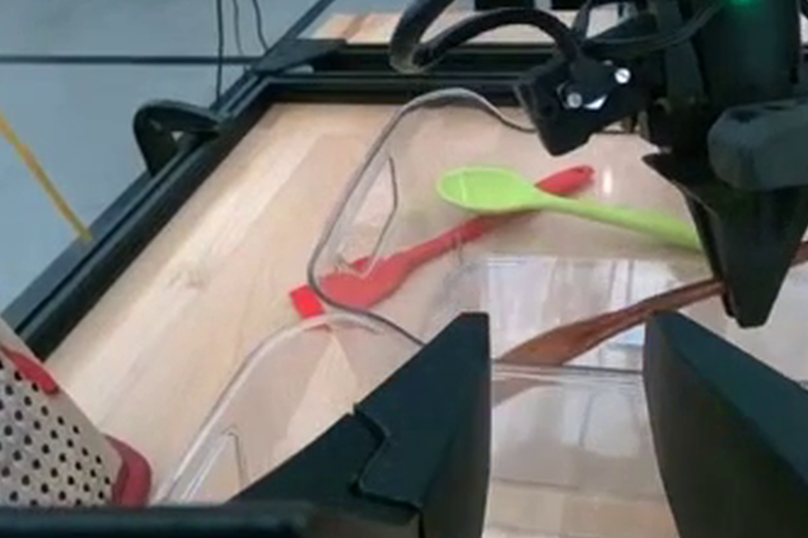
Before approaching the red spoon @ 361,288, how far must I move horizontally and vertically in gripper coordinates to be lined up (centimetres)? left by 8.5, down by 14.9
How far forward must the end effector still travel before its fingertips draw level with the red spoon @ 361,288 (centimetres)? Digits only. 31.7
